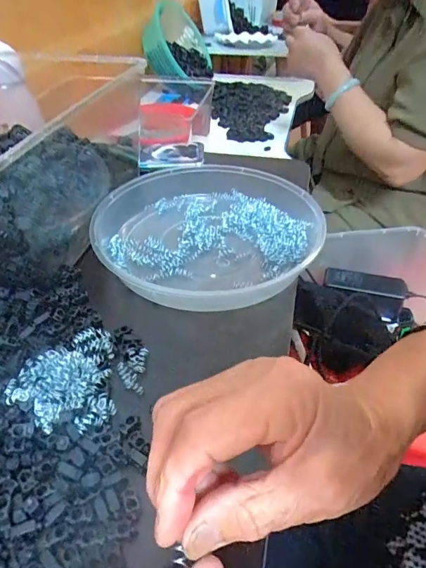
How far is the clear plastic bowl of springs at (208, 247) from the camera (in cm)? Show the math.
Edge pixels: (88, 232), (327, 232)
Actual size: about 25.8 cm
Size in the image = 327 - 88 = 239 px
Focal length: about 390 px
Distance from the camera = focal length * actual size / size in the image = 390 * 25.8 / 239 = 42.1 cm
